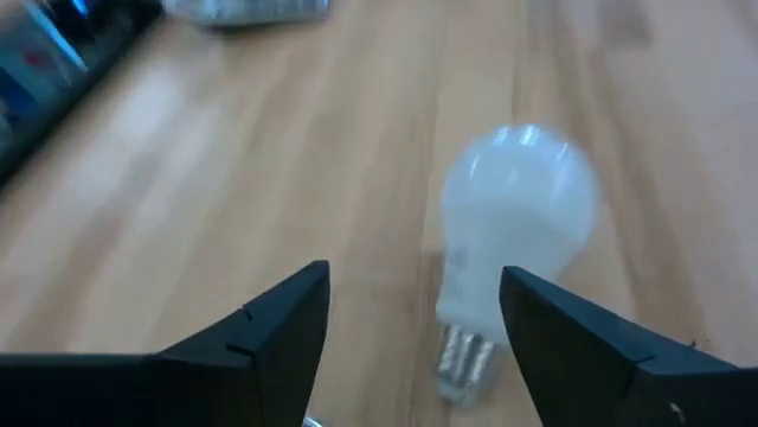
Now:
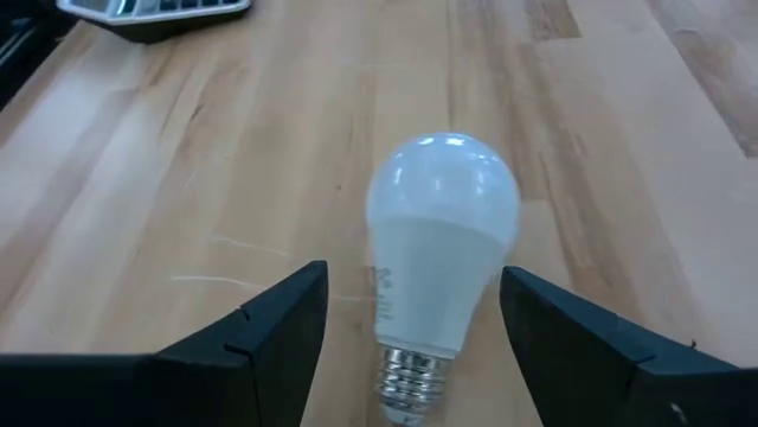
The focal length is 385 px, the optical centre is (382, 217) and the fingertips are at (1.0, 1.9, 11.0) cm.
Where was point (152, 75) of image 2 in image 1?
[229, 68]
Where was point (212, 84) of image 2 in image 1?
[284, 79]
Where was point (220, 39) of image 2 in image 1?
[295, 38]
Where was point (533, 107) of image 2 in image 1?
[600, 110]
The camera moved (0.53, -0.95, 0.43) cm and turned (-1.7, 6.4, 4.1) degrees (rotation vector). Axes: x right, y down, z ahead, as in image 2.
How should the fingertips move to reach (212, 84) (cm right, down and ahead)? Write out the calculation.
In image 1: (284, 79)
Lens distortion: small
Without the rotation = (284, 79) rotated by (1.7, -6.4, -4.1) degrees = (225, 70)
Shift in y = 70 − 84 = -14 px
Pixels from centre = 70 − 217 = -147 px
Depth = (focal length × move down − pixels from centre × move ahead) / shift = (385 × (-0.95) − (-147) × 0.43) / (-14) = (-365.75 − (-63.21)) / (-14) = -302.54 / (-14) = 21.6 cm
Right of the camera = (x − centre x) × depth / focal length = (212 − 382) × 21.6 / 385 = -9.5 cm
Down from the camera = (y − centre y) × depth / focal length = (84 − 217) × 21.6 / 385 = -7.5 cm
From the fingertips = (right, down, depth) − fingertips = (-9.5, -7.5, 21.6) − (1.0, 1.9, 11.0) = (-10.5, -9.4, 10.6) cm
Between the fingers? no
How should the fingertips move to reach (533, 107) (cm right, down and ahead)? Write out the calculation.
In image 1: (600, 110)
Lens distortion: small
Without the rotation = (600, 110) rotated by (1.7, -6.4, -4.1) degrees = (540, 90)
Shift in y = 90 − 107 = -17 px
Pixels from centre = 90 − 217 = -127 px
Depth = (focal length × move down − pixels from centre × move ahead) / shift = (385 × (-0.95) − (-127) × 0.43) / (-17) = (-365.75 − (-54.61)) / (-17) = -311.14 / (-17) = 18.3 cm
Right of the camera = (x − centre x) × depth / focal length = (533 − 382) × 18.3 / 385 = 7.2 cm
Down from the camera = (y − centre y) × depth / focal length = (107 − 217) × 18.3 / 385 = -5.2 cm
From the fingertips = (right, down, depth) − fingertips = (7.2, -5.2, 18.3) − (1.0, 1.9, 11.0) = (6.2, -7.1, 7.3) cm
Between the fingers? no
